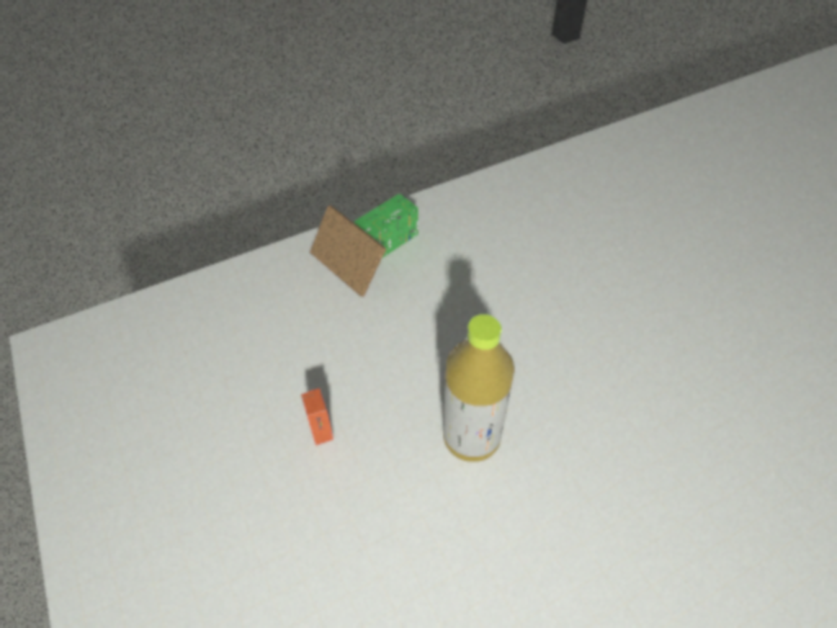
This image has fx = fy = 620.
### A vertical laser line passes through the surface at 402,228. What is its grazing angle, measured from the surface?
1 degree

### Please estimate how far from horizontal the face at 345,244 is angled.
54 degrees

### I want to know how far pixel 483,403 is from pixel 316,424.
7.7 inches

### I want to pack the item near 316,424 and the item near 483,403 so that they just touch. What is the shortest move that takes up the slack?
5.0 inches

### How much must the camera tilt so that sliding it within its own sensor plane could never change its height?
39 degrees

